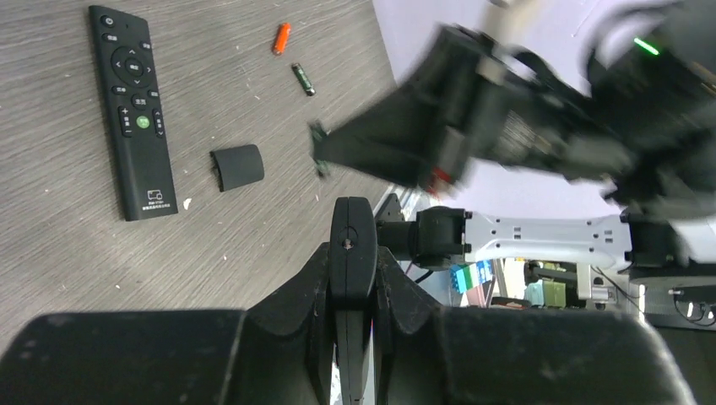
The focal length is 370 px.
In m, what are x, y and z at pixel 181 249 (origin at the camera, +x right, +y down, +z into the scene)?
(-0.147, 0.038, 0.303)

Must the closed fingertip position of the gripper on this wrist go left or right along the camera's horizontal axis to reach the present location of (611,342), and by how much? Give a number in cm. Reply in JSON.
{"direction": "right", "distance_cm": 2.6}

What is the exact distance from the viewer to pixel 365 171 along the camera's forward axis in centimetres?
25.7

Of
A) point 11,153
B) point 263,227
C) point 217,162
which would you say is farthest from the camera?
point 263,227

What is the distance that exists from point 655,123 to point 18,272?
36.6 cm

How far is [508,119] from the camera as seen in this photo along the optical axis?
21.9 centimetres

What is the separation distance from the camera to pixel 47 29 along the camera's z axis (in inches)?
9.16

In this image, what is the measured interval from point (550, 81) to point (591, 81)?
2.4 centimetres

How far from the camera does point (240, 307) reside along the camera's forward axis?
35.2 centimetres

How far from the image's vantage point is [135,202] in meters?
0.26

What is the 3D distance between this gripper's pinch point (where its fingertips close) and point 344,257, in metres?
0.05

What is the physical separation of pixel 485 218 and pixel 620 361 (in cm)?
48.9

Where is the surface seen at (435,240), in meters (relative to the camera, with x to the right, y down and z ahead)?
(0.107, 0.051, 0.506)

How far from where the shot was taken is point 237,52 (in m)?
0.37

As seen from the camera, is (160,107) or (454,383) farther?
(160,107)

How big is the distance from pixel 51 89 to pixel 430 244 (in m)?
0.43

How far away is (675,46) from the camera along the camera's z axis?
161 mm

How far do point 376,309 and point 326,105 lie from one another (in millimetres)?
447

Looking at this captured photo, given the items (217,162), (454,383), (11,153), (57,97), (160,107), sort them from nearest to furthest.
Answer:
(454,383), (11,153), (57,97), (160,107), (217,162)

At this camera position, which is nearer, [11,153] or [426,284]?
[11,153]

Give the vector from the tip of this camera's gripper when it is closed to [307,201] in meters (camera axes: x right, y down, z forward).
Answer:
(-0.059, -0.021, 0.305)

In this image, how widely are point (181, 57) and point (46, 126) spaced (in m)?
0.12

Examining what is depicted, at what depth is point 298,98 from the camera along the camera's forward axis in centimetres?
44.9

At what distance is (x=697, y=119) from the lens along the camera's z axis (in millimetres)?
185

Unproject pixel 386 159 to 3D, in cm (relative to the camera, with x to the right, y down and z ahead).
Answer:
(1.9, -3.0, 25.2)

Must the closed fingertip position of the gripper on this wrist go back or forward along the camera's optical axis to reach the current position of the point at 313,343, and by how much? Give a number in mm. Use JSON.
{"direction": "back", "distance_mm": 81}

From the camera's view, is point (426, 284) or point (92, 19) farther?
point (426, 284)
